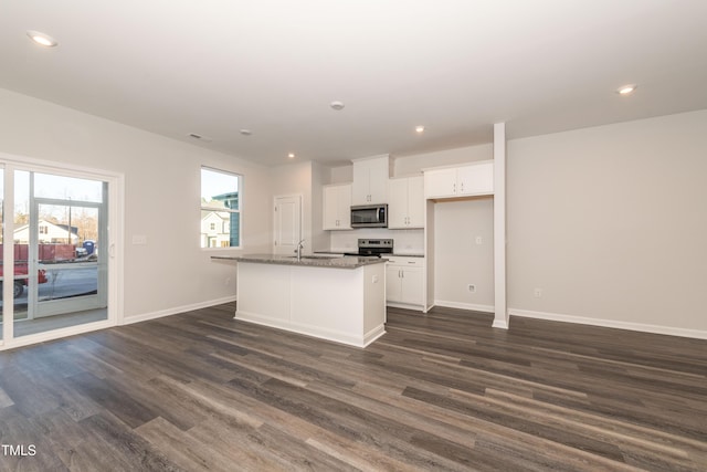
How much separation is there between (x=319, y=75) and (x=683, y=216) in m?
4.75

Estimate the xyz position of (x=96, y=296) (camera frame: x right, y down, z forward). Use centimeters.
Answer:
(-350, 83, 390)

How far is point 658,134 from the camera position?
12.1 feet

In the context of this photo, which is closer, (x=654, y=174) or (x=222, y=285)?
(x=654, y=174)

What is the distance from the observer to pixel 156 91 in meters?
3.07

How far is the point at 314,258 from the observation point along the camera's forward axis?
14.3 ft

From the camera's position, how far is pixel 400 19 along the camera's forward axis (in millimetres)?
2068

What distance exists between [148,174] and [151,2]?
2.98 metres

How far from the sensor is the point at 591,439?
5.77 ft

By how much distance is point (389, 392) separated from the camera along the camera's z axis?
2.27m

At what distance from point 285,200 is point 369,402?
4.79 metres

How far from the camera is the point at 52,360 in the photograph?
2.83 metres

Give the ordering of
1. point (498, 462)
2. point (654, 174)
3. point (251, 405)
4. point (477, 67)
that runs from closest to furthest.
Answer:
point (498, 462) → point (251, 405) → point (477, 67) → point (654, 174)

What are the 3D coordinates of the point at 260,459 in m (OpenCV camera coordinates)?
(-0.53, 1.26, 1.61)

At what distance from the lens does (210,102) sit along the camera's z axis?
3.32m

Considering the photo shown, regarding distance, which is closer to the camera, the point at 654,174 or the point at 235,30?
the point at 235,30

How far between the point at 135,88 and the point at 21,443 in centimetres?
311

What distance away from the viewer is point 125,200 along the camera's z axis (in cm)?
401

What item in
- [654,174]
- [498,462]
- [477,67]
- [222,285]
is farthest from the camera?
[222,285]

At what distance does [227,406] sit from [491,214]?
14.6 feet

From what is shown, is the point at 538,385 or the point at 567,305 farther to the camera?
the point at 567,305

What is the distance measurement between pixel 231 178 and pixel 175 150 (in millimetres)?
1180

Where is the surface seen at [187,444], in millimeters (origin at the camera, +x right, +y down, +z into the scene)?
(-994, 1249, 1710)
